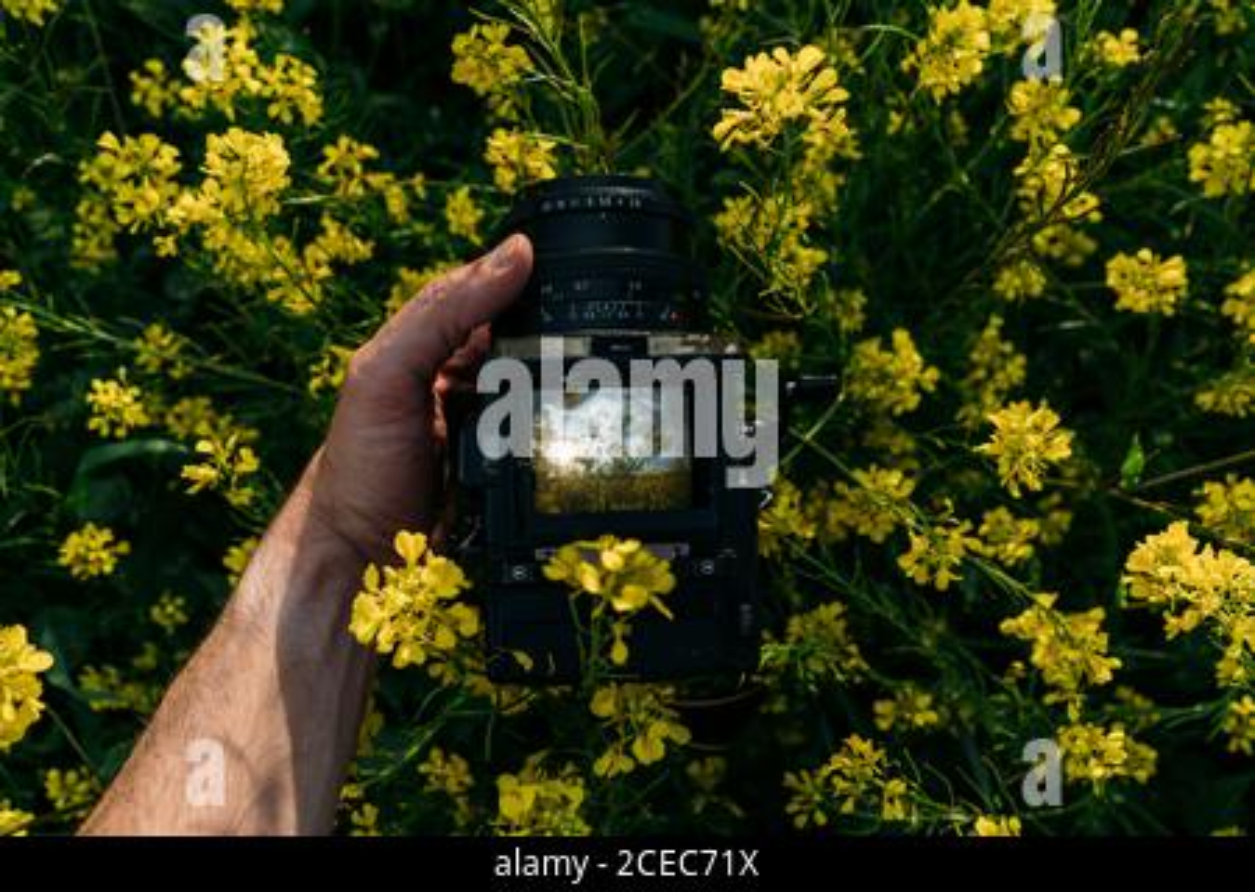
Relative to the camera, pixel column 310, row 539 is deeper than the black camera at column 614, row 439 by 11.1 cm.
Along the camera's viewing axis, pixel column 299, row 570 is 71.1 cm out.
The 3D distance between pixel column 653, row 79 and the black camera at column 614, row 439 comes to 35.2 cm.
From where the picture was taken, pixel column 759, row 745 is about 83.8 cm away.
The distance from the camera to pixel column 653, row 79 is 90.2 cm.
